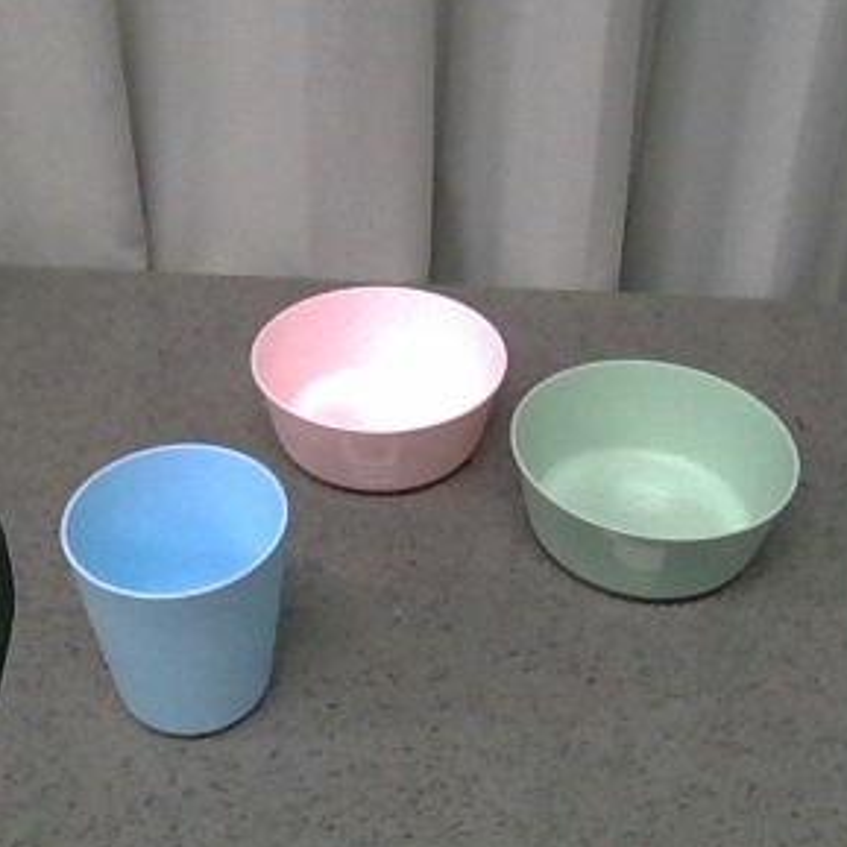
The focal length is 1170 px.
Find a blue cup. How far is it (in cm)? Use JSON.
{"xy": [171, 537], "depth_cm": 43.5}
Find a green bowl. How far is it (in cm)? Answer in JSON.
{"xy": [657, 473], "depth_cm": 53.8}
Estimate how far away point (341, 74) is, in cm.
63.3
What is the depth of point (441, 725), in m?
0.423
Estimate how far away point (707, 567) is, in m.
0.459
